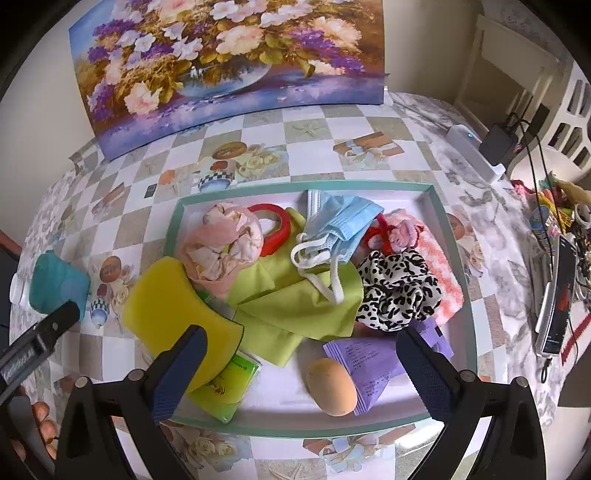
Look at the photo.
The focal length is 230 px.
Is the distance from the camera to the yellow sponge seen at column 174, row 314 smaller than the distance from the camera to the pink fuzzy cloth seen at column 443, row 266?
Yep.
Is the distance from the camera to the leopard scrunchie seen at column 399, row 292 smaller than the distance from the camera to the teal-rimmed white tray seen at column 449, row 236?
Yep.
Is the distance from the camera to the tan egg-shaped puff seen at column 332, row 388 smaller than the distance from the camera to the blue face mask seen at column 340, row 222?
Yep.
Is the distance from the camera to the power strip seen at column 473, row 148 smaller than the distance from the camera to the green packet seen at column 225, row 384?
Nope.
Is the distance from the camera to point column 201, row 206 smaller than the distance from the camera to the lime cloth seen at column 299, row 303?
Nope.
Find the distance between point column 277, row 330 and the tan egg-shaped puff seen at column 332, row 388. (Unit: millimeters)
70 mm.
